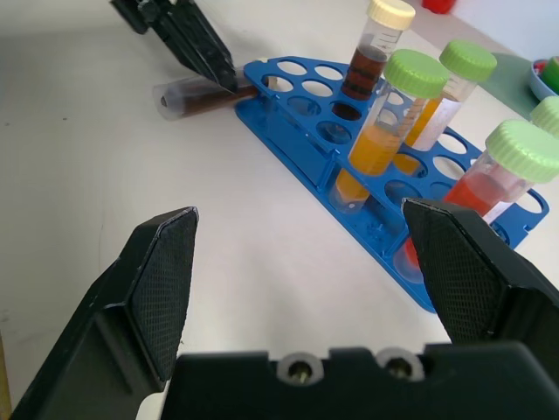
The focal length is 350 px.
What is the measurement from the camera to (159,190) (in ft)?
0.78

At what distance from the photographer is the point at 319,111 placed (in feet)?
0.91

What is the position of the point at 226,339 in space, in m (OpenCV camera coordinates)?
(-0.026, 0.069, 0.183)

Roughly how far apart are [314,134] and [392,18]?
0.10 metres

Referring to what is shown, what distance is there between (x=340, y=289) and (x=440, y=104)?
0.15 metres

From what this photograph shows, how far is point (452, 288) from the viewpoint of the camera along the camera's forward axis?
3.06 inches

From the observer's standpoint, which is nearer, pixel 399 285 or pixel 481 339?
pixel 481 339

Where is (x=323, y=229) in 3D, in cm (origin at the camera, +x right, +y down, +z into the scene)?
(3.5, 1.5, 25.2)

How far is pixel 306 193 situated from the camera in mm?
271

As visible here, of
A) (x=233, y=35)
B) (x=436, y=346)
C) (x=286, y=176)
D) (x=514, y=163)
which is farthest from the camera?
(x=233, y=35)

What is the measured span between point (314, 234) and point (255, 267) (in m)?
0.05

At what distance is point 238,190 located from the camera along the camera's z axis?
25.5 centimetres

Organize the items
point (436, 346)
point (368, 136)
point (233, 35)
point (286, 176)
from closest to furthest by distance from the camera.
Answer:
point (436, 346), point (368, 136), point (286, 176), point (233, 35)

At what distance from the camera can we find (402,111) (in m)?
0.20

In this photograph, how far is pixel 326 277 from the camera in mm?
225

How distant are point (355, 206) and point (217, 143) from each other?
4.74 inches

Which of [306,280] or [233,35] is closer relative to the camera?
[306,280]

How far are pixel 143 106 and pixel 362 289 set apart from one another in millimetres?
224

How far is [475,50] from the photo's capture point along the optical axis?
233mm

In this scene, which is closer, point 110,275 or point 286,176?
point 110,275

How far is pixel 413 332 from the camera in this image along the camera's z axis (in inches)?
8.46

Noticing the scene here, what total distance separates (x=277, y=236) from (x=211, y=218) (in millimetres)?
46

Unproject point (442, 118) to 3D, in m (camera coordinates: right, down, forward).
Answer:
(0.122, -0.066, 0.251)
